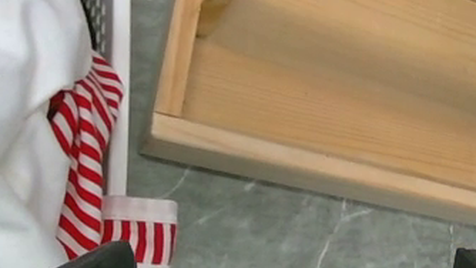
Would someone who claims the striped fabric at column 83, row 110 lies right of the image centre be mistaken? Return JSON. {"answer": "yes"}
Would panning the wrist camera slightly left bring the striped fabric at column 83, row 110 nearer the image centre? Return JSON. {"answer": "yes"}
